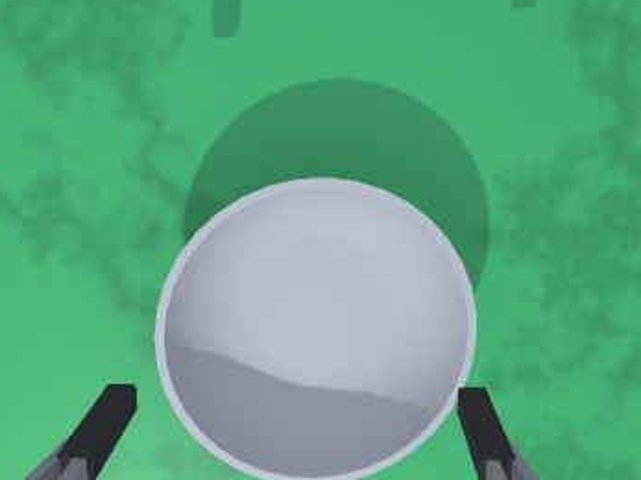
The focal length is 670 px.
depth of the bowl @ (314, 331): 24.7 cm
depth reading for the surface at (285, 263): 24.1 cm
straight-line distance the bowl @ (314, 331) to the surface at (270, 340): 1.6 cm
